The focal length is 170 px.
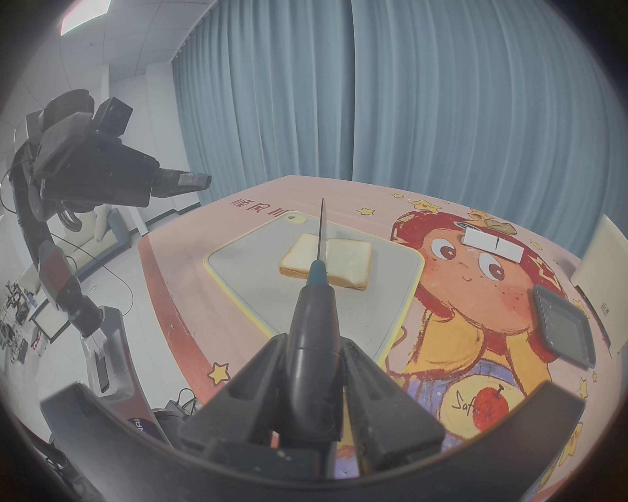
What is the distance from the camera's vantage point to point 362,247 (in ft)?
0.691

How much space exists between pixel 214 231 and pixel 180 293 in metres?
0.155

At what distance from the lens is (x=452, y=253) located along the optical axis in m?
0.212

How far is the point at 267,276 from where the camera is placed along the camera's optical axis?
19.2 centimetres

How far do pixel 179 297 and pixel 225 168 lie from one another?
2059 mm

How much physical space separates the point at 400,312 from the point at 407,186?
0.980 m

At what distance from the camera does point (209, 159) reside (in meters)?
1.818

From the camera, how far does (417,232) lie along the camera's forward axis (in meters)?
0.263

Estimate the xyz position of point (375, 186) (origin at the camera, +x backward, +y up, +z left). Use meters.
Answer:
(-0.491, 0.195, -0.191)

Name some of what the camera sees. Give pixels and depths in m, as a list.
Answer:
- cutting board (249,275): 0.196 m
- bread (343,262): 0.191 m

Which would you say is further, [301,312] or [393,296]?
[393,296]

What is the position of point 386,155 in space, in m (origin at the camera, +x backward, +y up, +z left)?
(-0.814, 0.515, -0.401)

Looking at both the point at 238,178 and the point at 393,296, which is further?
the point at 238,178

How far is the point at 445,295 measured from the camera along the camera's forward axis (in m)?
0.154

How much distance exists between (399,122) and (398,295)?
94.9 centimetres

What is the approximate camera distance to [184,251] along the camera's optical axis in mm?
249

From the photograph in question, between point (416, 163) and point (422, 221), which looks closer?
point (422, 221)

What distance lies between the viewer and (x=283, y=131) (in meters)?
1.131
